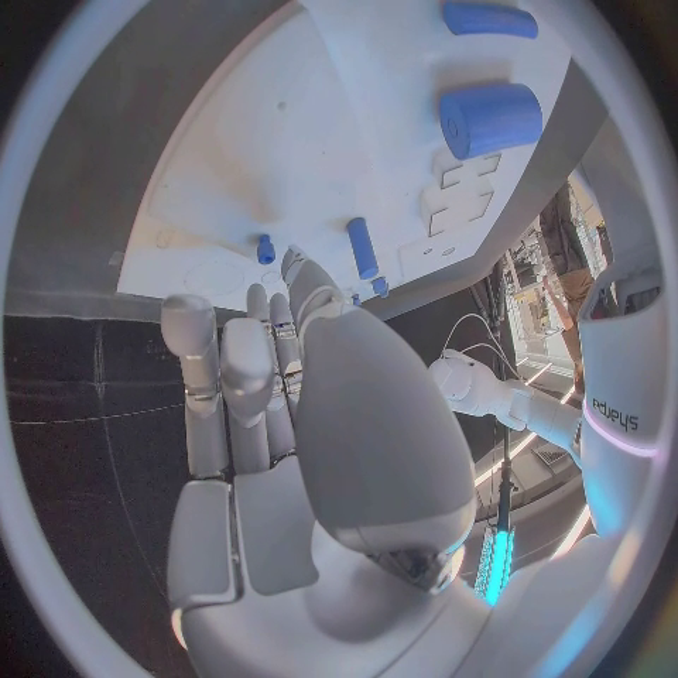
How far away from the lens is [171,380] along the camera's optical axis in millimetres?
537

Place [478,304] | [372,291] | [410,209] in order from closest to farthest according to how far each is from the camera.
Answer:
[410,209]
[372,291]
[478,304]

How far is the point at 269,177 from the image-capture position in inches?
3.83

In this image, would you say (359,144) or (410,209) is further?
(410,209)

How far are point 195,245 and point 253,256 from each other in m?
0.054

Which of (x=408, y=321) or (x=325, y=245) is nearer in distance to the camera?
(x=325, y=245)

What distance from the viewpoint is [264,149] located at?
79mm

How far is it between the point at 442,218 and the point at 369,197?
3.03 inches

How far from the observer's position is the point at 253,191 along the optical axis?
0.102 m

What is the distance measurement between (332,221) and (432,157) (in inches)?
3.67

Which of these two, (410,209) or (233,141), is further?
(410,209)

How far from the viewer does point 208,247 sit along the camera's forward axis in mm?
134

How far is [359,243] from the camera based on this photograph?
141 millimetres

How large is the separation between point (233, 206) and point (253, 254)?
0.180 ft

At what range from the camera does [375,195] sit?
0.137 metres

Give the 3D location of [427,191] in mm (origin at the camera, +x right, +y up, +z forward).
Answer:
(85, 105, 138)

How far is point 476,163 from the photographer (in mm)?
98

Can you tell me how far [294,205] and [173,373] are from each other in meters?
0.723

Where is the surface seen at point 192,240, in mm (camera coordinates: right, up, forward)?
(-111, 62, 120)

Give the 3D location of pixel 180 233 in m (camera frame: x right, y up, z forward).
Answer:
(-0.115, 0.063, 0.107)

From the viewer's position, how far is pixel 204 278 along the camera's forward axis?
0.168 m

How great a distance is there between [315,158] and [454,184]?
11.5 centimetres

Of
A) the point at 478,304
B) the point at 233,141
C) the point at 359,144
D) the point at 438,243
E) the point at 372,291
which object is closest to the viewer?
the point at 233,141
